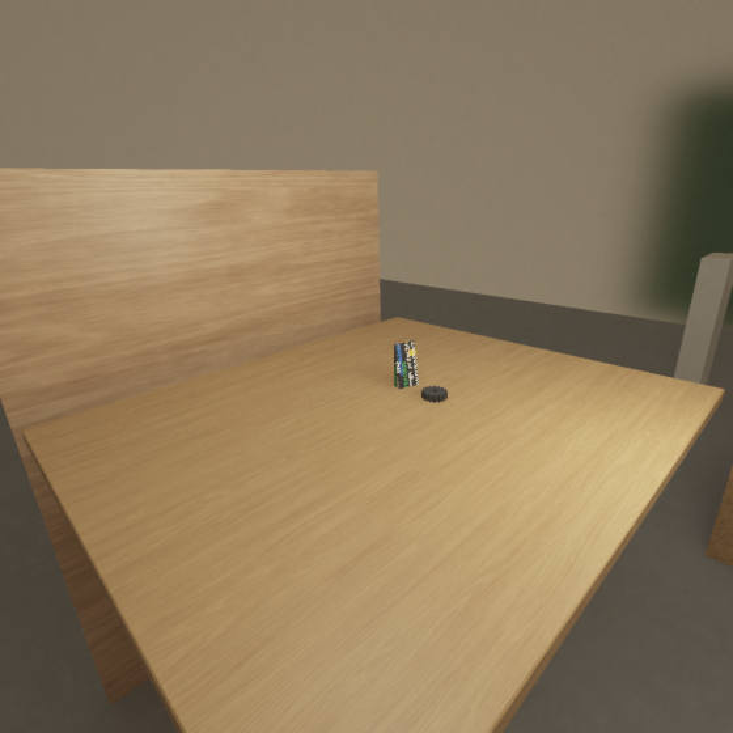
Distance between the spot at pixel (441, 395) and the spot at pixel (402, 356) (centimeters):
12.9
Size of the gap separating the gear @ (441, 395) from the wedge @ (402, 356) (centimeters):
4.9
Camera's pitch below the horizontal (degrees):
21
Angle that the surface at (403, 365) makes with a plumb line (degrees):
11
